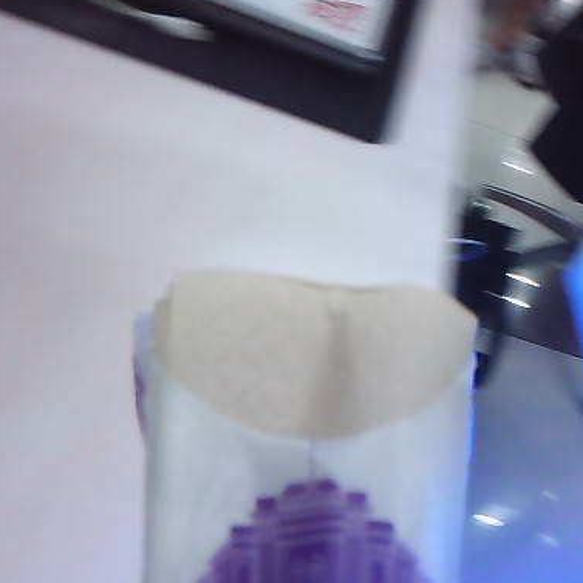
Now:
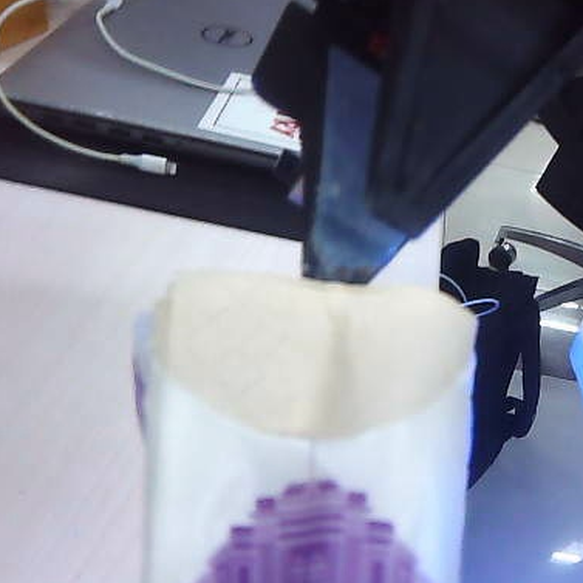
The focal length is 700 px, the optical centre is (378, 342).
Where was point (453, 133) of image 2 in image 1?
moved
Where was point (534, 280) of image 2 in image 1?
[515, 234]
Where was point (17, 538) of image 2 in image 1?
[48, 353]
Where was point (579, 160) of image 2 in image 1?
[578, 122]
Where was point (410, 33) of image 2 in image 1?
out of view
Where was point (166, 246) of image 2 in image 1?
[194, 109]
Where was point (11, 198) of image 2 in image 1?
[37, 37]
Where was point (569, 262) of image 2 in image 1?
[542, 226]
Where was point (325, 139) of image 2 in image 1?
moved
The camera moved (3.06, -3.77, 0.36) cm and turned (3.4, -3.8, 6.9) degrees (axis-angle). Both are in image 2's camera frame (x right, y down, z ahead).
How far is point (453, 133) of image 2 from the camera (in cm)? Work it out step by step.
Match in image 1: it moved, so can't triangulate
Depth ≈ 11.7 cm
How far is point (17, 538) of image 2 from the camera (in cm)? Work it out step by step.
Match in image 1: (48, 353)
Lens distortion: small
Corrected for the turn = (48, 353) rotated by (-3.4, 3.8, -6.9) degrees = (108, 430)
Disparity in y = 430 − 538 = -108 px
Pixels from centre = 430 − 342 = 88 px
Depth = (focal length × move down − pixels from centre × move ahead) / disparity = (700 × (-3.77) − 88 × 0.36) / (-108) = (-2639 − 31.68) / (-108) = -2670.68 / (-108) = 24.7 cm
